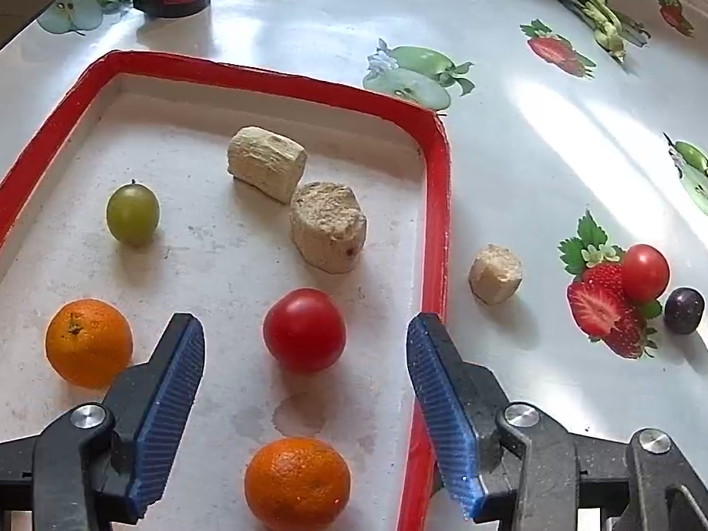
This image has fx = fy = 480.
A guess about which side of the green grape-like fruit located at (x=133, y=211) the orange located at (x=295, y=476) is on turned out incorrect. Which side was guessed, left or right? Answer: Left
After rotating the picture half a turn, is the green grape-like fruit located at (x=133, y=211) on the right or left of the orange located at (x=295, y=476)? Answer: Right
Reading the photo as a north-up map, which of the orange located at (x=295, y=476) or the green grape-like fruit located at (x=133, y=211) would you reach first when walking in from its southern edge? Answer: The orange
